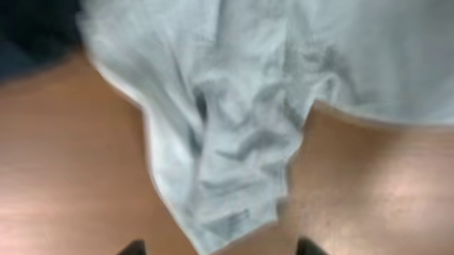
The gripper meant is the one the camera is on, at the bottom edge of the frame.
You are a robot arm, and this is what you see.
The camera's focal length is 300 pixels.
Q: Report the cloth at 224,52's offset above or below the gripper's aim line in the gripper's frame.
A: 3.9 centimetres up
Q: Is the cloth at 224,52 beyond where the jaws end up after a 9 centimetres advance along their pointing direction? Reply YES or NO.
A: YES
